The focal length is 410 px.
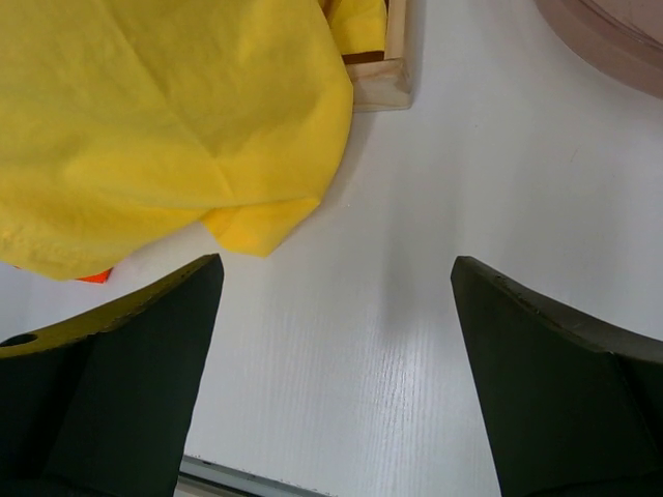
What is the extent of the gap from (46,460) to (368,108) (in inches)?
14.36

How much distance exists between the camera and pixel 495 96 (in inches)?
14.45

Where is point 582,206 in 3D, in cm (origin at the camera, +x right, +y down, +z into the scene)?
(20.9, -2.7, 32.9)

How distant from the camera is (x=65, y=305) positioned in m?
0.464

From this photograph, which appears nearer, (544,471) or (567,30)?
(544,471)

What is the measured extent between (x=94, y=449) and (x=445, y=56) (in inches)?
15.82

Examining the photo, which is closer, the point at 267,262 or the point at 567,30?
the point at 567,30

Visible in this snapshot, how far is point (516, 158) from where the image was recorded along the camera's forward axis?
0.353 m

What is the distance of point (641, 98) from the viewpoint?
0.314 m

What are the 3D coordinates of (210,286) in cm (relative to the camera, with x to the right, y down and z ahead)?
(-4.3, 1.7, 14.7)

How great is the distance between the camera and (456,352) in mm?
332

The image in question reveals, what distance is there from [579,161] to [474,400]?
21.7cm

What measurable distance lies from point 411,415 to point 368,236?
0.159m

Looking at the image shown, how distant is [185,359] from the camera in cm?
12.3

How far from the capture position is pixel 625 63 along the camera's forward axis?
24.6cm

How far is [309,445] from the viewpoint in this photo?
34.8cm

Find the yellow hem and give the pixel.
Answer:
(155, 114)
